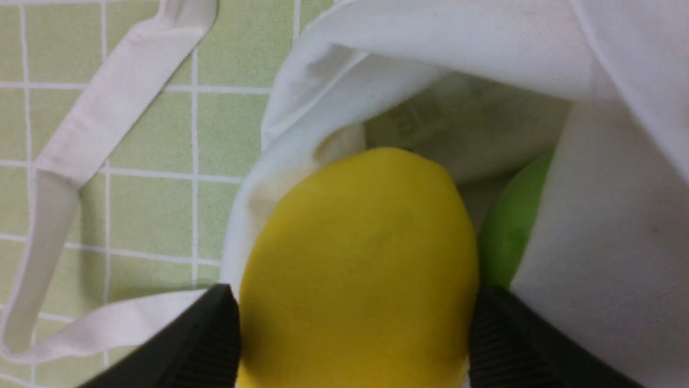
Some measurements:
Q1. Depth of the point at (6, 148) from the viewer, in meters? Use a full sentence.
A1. The point at (6, 148) lies at roughly 0.244 meters from the camera.

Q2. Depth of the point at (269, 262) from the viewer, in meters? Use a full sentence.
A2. The point at (269, 262) lies at roughly 0.113 meters from the camera.

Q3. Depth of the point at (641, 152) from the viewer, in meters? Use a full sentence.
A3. The point at (641, 152) lies at roughly 0.103 meters from the camera.

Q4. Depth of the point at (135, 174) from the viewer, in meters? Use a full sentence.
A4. The point at (135, 174) lies at roughly 0.228 meters from the camera.

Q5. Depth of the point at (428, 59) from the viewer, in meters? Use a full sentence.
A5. The point at (428, 59) lies at roughly 0.126 meters from the camera.

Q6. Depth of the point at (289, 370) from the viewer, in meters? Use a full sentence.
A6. The point at (289, 370) lies at roughly 0.108 meters from the camera.

